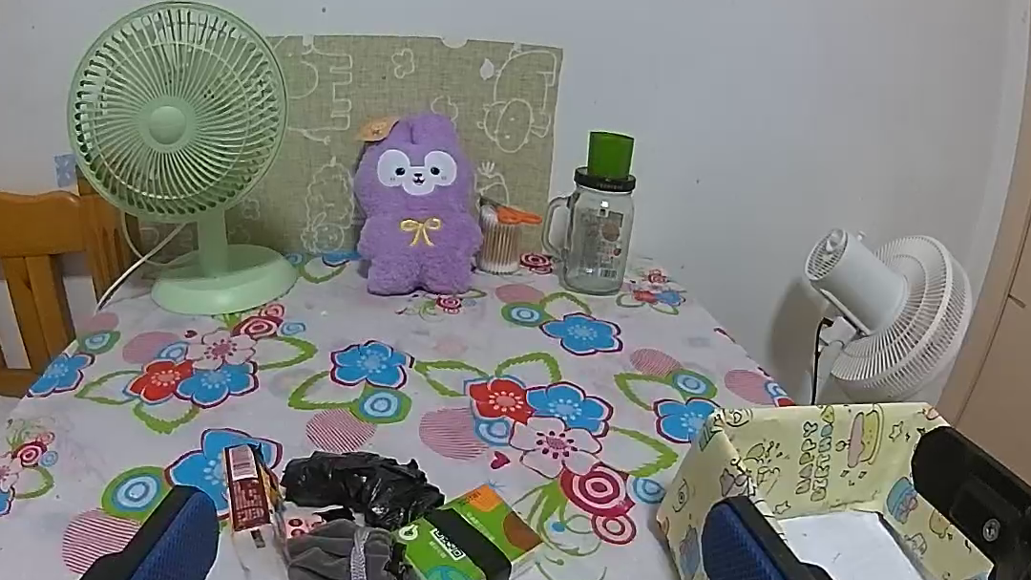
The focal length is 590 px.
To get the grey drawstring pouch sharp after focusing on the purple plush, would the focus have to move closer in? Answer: Yes.
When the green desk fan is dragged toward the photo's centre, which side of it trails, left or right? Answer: Left.
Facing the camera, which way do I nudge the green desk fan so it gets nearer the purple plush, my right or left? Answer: Left.
